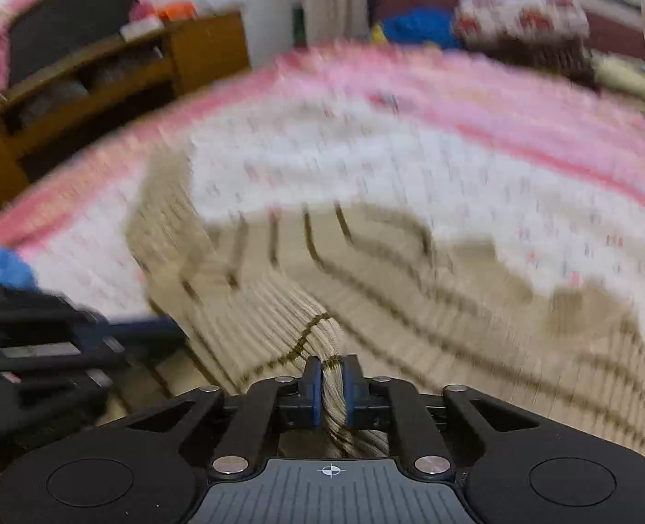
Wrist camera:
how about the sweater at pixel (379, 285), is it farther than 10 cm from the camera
Yes

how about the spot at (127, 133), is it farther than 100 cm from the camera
No

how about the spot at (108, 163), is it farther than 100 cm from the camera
No

